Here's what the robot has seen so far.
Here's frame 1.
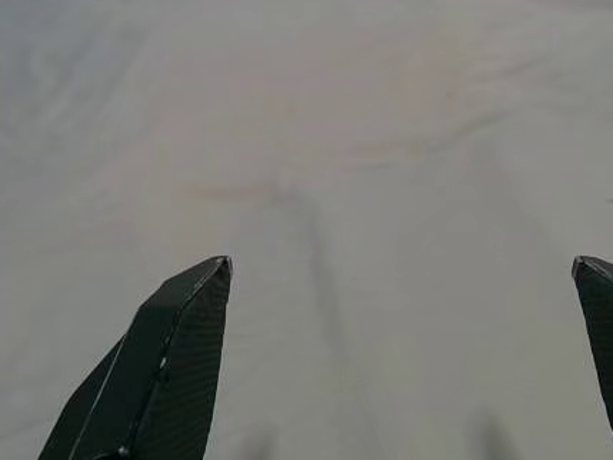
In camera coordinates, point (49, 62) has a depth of 54.8 cm.
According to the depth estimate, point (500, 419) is 18.5 cm from the camera.
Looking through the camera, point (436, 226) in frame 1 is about 24.9 cm away.
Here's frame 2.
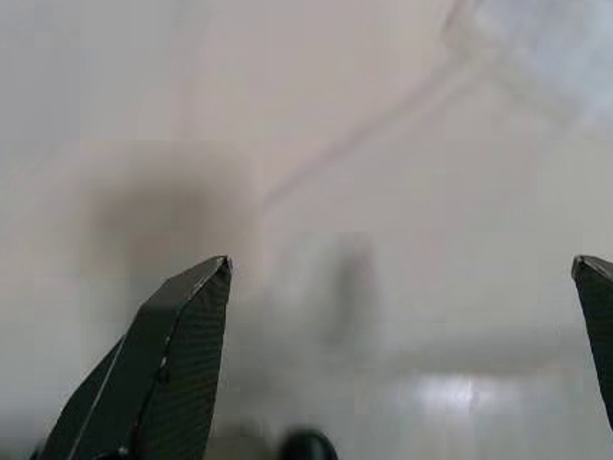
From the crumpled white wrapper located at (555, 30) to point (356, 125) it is 10.8 cm.
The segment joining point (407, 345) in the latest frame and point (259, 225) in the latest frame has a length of 8.4 cm.
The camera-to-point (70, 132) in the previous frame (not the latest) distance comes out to 42.9 cm.
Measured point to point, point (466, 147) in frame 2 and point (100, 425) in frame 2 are 22.4 cm apart.
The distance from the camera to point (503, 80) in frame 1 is 30.6 cm.
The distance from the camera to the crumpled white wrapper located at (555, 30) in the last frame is 26.6 cm.
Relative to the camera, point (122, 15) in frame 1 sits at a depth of 58.2 cm.
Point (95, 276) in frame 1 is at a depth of 30.3 cm.
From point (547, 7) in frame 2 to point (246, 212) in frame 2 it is 17.5 cm.
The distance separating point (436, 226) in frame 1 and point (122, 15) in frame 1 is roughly 46.3 cm.
